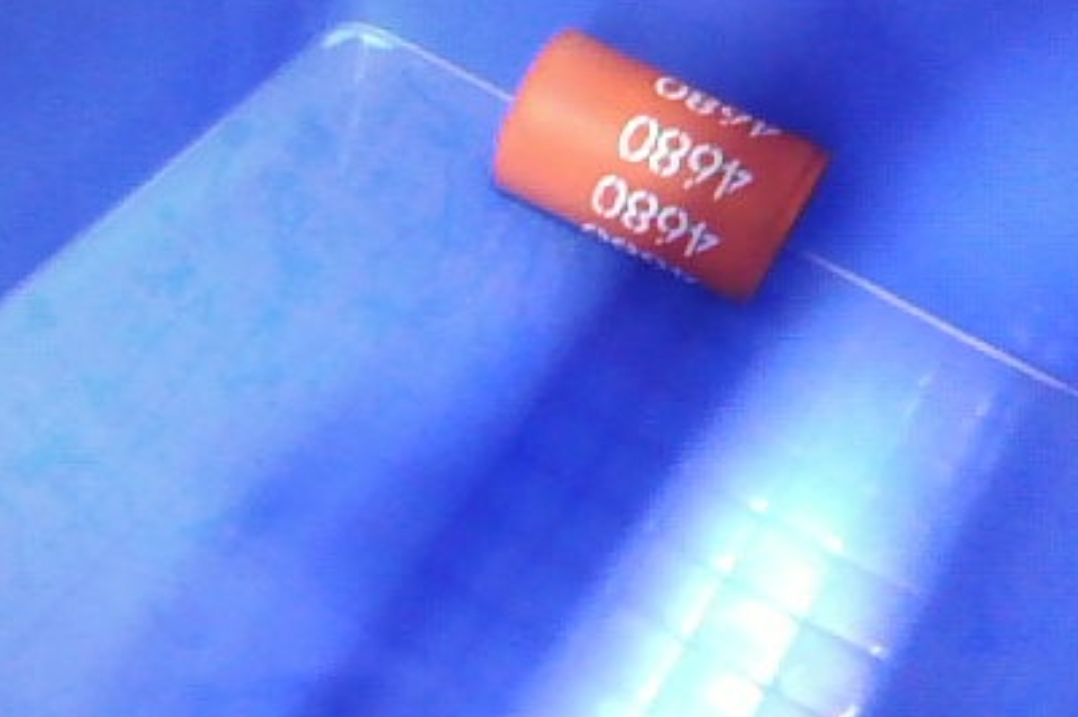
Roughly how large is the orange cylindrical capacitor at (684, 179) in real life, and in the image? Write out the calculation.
True span ≈ 7.5 cm
Endpoints: (515, 99), (790, 229)
Span in the image = √((790 − 515)² + (229 − 99)²) = 304 px
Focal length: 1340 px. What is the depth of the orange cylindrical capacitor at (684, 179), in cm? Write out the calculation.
Distance = focal length × true span ÷ span in the image = 1340 × 7.5 ÷ 304 = 33.1 cm
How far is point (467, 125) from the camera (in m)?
0.391
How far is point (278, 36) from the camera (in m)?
0.369
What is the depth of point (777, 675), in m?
0.318
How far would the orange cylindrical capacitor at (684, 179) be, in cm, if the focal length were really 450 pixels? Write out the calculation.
Distance = focal length × true span ÷ span in the image = 450 × 7.5 ÷ 304 = 11.1 cm
